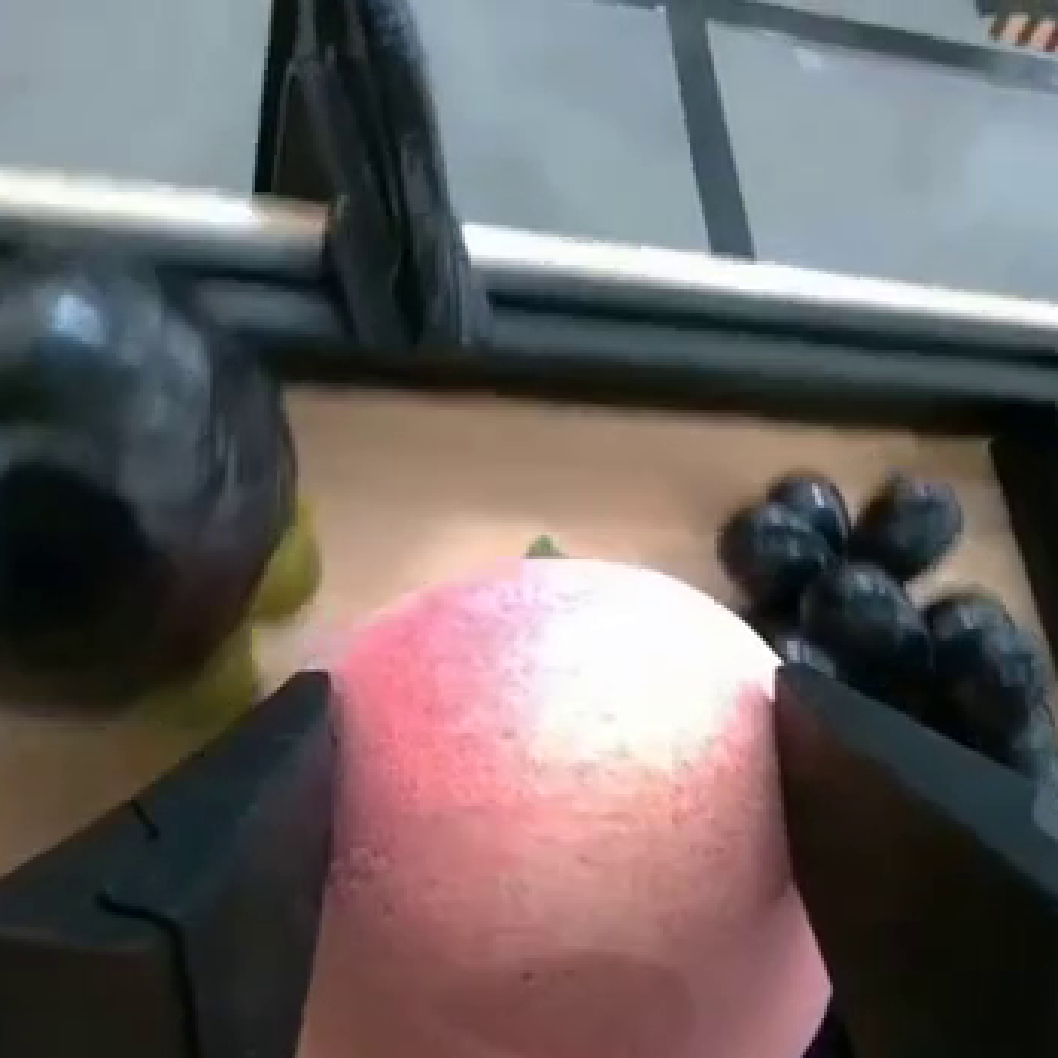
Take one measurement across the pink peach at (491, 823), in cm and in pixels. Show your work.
Real span ≈ 4.3 cm
Opposite edges: (332, 823), (782, 823)
Span in the image = 782 - 332 = 450 px
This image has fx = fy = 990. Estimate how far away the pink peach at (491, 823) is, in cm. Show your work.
Distance from the camera = focal length · real span / span in the image = 990 · 4.3 / 450 = 9.5 cm
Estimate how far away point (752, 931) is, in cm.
9.2
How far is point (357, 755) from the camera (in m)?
0.097
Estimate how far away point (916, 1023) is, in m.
0.075
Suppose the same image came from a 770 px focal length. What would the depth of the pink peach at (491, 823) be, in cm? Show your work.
Distance from the camera = focal length · real span / span in the image = 770 · 4.3 / 450 = 7.4 cm
